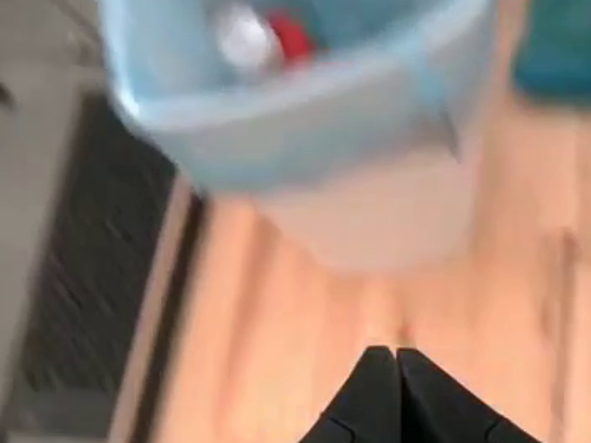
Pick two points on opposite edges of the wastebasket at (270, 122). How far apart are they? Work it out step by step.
True span ≈ 16.6 cm
Opposite edges: (126, 122), (475, 122)
Apparent span = 475 - 126 = 349 px
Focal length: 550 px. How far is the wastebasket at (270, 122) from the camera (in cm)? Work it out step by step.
Depth = focal length * true span / apparent span = 550 * 16.6 / 349 = 26.2 cm
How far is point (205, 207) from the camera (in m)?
0.567
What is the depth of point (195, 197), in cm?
56.9
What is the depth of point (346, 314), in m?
0.500
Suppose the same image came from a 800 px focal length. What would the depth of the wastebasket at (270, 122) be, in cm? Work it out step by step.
Depth = focal length * true span / apparent span = 800 * 16.6 / 349 = 38.1 cm
